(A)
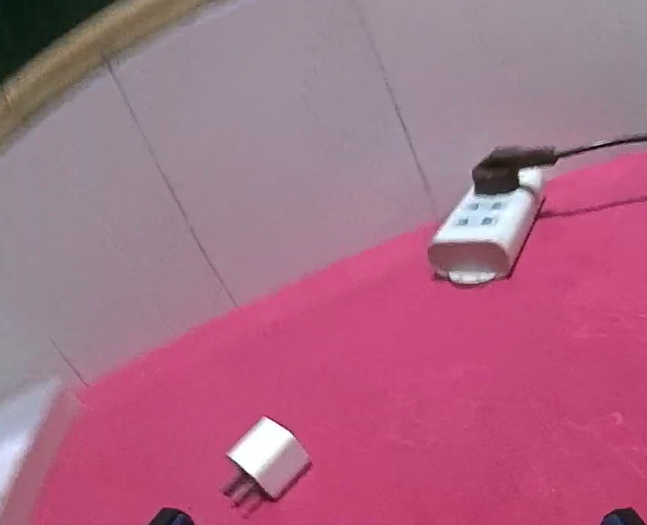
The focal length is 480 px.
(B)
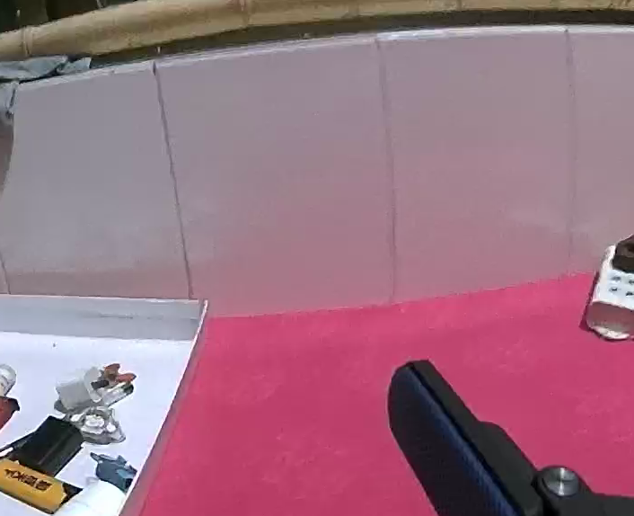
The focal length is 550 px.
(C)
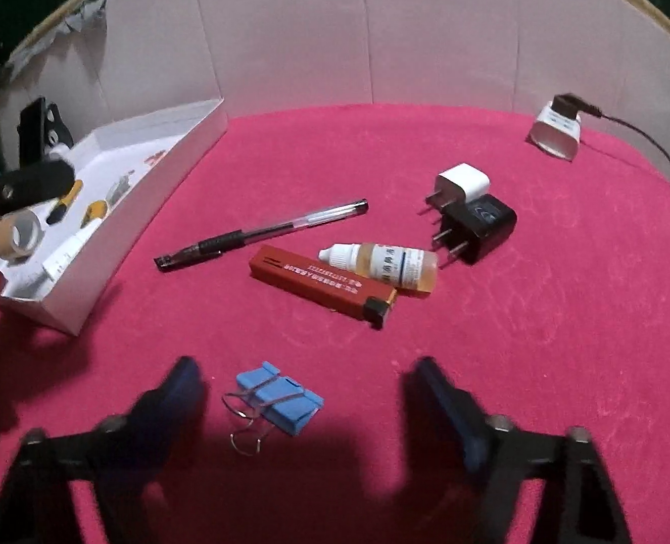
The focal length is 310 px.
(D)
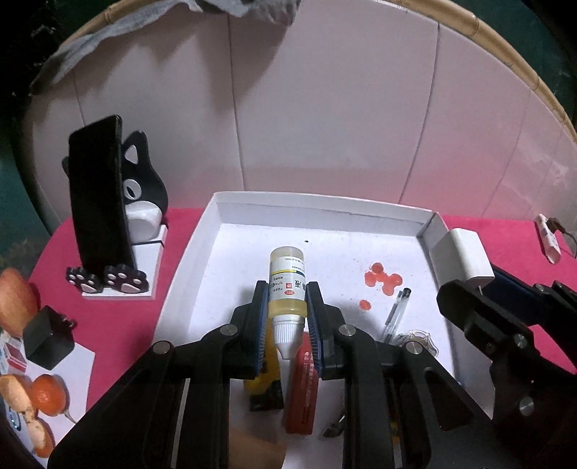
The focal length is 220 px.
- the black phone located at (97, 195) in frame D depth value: 148 mm
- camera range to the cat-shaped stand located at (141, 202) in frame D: 197 mm
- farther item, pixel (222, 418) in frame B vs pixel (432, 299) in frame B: Pixel (432, 299) in frame B
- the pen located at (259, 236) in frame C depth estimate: 192 mm
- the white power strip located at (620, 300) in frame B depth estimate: 442 mm
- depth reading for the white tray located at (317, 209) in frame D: 227 mm
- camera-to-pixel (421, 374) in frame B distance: 110 mm
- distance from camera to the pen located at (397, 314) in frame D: 173 mm
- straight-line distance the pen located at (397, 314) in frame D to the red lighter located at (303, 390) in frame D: 107 mm
